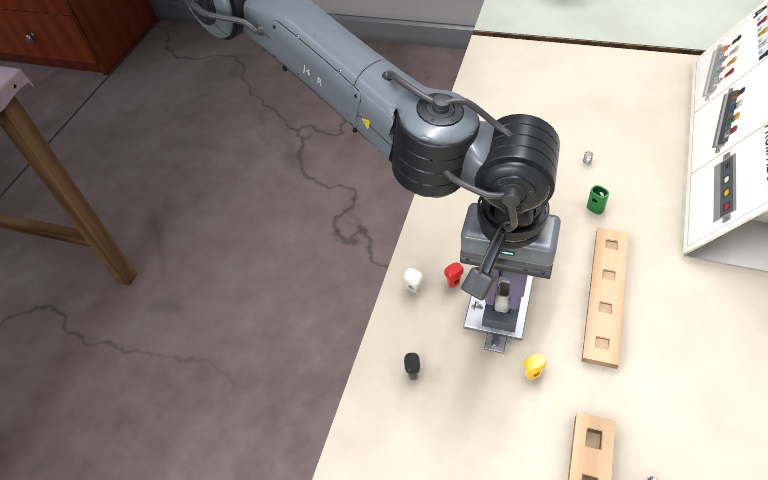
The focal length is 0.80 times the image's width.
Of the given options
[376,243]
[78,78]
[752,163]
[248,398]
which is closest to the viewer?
[752,163]

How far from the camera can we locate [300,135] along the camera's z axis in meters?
2.197

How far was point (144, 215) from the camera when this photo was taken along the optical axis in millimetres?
2017

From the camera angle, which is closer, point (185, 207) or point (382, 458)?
point (382, 458)

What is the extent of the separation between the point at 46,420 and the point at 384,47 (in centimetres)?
176.6

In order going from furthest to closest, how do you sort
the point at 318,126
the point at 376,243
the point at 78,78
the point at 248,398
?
the point at 78,78 > the point at 318,126 > the point at 376,243 > the point at 248,398

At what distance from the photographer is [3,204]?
2.110 meters

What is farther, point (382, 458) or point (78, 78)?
point (78, 78)

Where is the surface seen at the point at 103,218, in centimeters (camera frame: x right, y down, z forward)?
(-92.3, -7.1, 202.6)

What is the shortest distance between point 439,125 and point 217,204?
5.287 ft

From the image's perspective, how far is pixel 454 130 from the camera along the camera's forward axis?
522mm

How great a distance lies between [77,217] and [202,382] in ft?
1.766

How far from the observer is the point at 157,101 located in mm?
2398

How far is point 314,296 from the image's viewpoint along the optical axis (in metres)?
1.756

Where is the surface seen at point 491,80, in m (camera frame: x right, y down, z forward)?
(0.185, -0.274, 1.057)

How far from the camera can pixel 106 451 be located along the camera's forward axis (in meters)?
1.521

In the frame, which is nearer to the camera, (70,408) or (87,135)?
(70,408)

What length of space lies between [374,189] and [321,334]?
549 millimetres

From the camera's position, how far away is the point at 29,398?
1632 millimetres

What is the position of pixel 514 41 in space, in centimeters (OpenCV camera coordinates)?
(23.8, -36.2, 112.2)

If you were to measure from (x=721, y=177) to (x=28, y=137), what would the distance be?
54.66 inches

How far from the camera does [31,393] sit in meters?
1.641

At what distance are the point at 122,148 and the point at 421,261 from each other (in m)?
1.768
